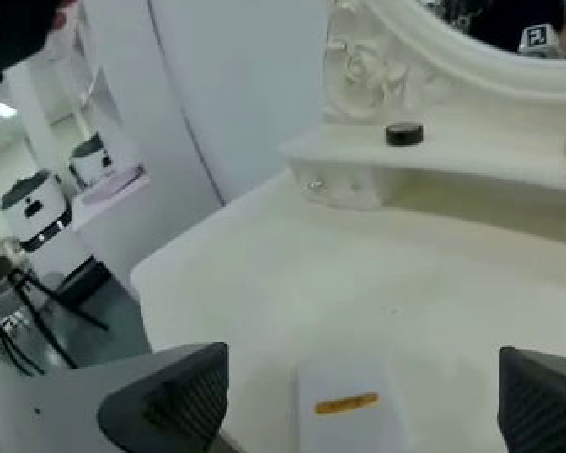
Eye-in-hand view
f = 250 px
camera proximity pixel (216, 165) vs pixel (202, 58) - pixel (202, 58)
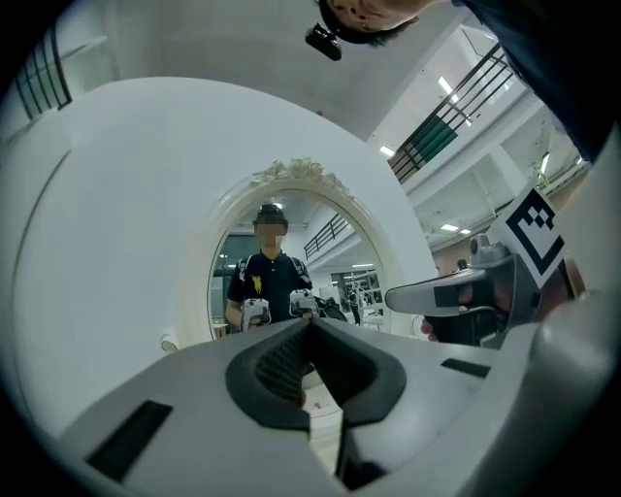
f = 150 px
camera proximity pixel (197, 219) vs pixel (381, 214) - pixel (197, 219)
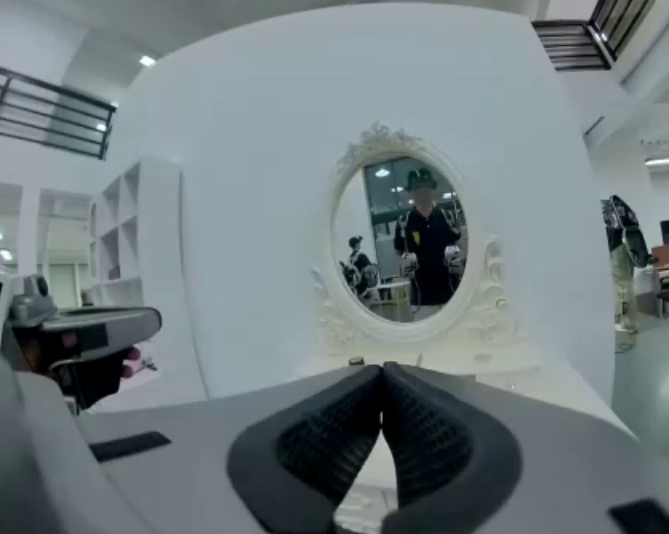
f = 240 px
camera proximity pixel (258, 125) vs pixel (418, 208) - pixel (418, 208)
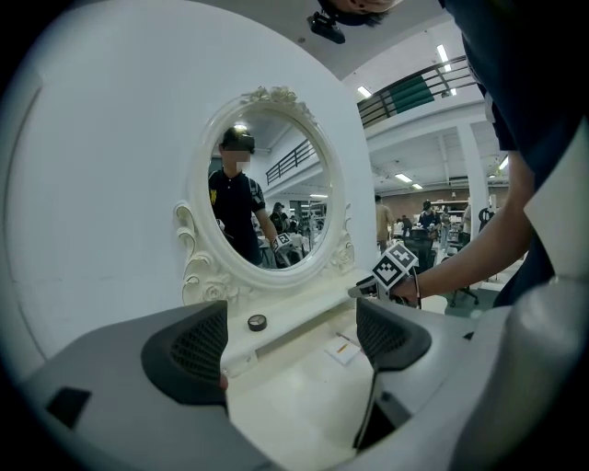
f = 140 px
camera proximity pixel (398, 284) vs pixel (327, 348) - pixel (398, 284)
